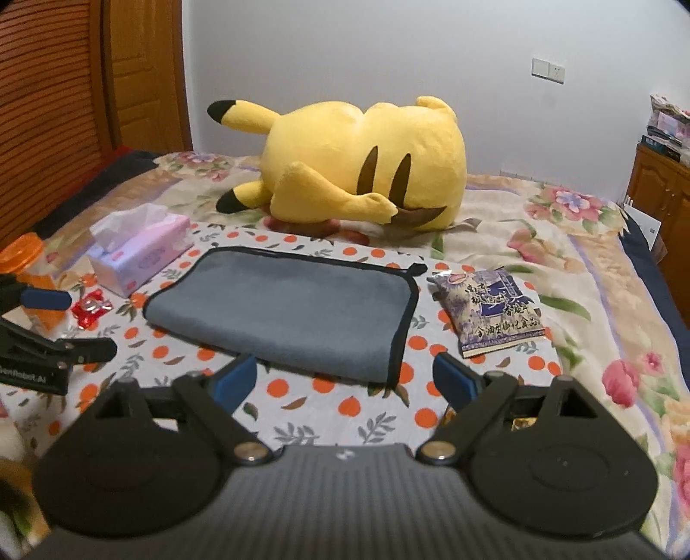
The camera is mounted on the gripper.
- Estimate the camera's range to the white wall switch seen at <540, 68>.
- 102.7 cm
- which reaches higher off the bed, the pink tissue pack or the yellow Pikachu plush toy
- the yellow Pikachu plush toy
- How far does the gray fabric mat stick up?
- 3.1 cm
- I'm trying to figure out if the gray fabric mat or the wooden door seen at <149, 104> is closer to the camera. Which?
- the gray fabric mat
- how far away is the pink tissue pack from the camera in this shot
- 35.7 cm
